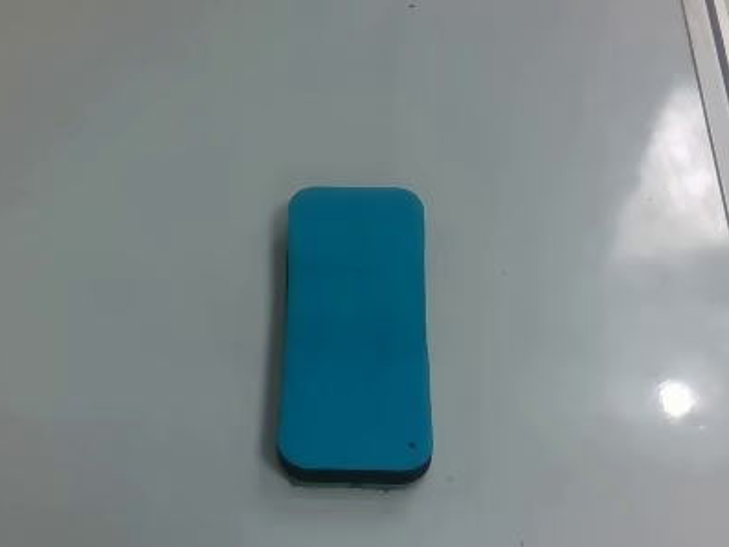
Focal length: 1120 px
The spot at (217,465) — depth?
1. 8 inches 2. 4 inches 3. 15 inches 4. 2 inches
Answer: 3
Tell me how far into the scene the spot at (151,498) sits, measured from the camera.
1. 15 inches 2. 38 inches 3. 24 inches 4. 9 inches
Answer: 1
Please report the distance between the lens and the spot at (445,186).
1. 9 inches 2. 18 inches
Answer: 2
